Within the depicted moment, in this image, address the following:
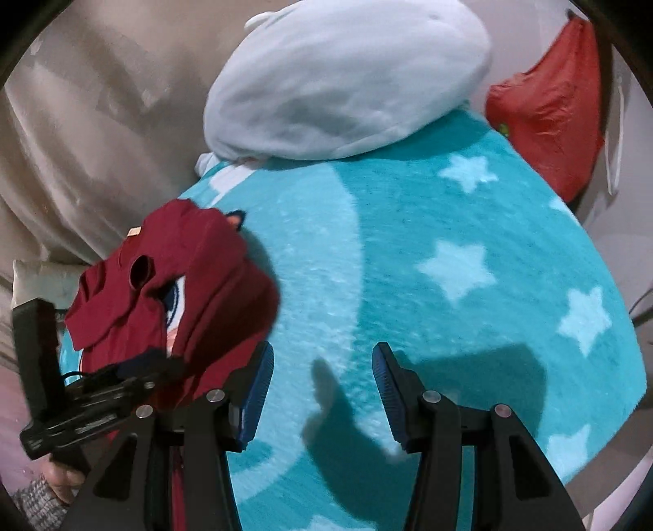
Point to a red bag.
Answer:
[546, 119]

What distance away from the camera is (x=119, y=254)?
407 millimetres

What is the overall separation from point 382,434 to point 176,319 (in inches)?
9.26

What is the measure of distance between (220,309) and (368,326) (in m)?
0.109

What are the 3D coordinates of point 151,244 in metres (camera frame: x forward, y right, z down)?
(0.331, -0.272, -0.056)

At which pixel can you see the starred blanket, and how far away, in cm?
[449, 253], 16.9 cm

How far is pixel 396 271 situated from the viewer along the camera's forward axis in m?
0.178

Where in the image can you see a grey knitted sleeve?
(36, 498)

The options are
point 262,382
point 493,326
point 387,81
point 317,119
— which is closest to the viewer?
point 262,382

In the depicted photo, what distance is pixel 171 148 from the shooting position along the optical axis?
36.1 cm

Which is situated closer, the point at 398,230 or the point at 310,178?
the point at 398,230

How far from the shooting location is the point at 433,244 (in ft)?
0.579

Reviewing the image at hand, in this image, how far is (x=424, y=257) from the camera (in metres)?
0.175

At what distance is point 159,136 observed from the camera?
0.327 metres

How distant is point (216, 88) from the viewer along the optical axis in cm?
22.0

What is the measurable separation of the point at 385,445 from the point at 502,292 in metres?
0.128

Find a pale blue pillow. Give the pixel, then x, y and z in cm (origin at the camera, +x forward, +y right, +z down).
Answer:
(346, 81), at (16.4, 2.1, -16.8)

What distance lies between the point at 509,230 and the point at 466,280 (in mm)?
63

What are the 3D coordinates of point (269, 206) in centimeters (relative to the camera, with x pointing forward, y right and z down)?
(25.1, -5.5, -7.7)

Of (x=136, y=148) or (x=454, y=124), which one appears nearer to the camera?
(x=454, y=124)

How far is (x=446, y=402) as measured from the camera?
0.067 metres
